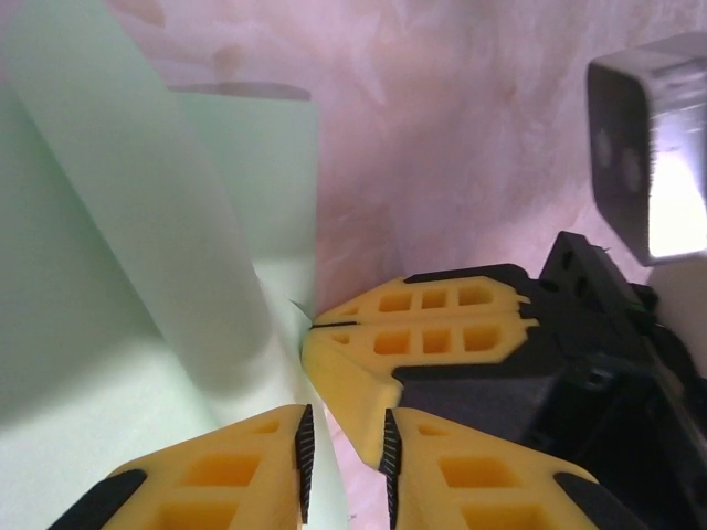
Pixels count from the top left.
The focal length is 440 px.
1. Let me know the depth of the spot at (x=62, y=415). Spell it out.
Ten centimetres.
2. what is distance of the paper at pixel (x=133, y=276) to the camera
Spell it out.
Ten centimetres.
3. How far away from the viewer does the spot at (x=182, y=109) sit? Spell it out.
Ten centimetres.
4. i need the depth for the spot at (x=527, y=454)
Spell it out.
Seven centimetres.
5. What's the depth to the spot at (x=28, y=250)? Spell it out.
Eight centimetres.
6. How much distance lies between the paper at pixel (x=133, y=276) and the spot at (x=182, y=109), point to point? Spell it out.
Four centimetres.
